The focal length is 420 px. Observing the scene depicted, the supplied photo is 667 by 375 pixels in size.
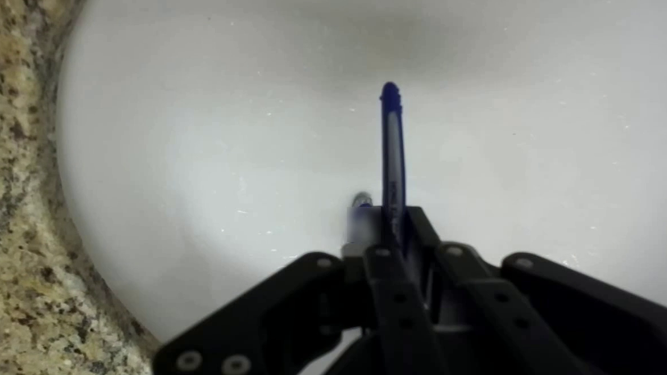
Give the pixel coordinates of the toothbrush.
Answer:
(393, 145)

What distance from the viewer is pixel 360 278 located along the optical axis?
0.122m

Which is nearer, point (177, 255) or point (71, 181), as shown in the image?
point (71, 181)

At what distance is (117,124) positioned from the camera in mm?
202

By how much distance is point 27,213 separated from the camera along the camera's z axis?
0.196 meters

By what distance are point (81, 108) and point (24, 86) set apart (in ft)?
0.083

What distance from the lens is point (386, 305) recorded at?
0.095 m

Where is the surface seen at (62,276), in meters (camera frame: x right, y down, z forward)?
(-0.139, 0.046, 0.210)

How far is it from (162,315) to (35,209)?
0.298 feet

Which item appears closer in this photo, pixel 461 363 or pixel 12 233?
pixel 461 363

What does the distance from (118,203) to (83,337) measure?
0.077 metres

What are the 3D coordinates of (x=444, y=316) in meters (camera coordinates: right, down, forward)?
(0.033, 0.039, 0.127)

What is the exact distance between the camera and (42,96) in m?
0.180

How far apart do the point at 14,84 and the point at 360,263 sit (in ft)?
0.534

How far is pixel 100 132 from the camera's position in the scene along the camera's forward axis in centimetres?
20.2

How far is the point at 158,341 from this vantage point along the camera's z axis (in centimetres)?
24.2

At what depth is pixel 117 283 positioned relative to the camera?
0.232 meters

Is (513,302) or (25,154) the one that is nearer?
(513,302)
